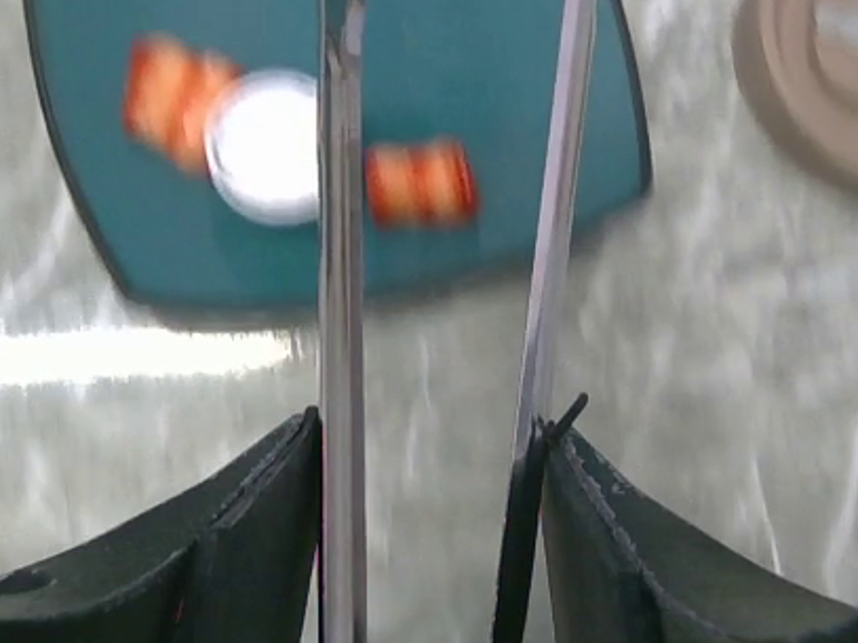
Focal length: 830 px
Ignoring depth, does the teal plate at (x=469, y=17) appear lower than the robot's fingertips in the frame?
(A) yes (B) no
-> (B)
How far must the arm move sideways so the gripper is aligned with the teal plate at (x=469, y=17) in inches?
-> Right by 0.2 in.
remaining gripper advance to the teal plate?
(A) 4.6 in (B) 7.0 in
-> (B)
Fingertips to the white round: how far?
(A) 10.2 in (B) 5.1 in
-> (B)
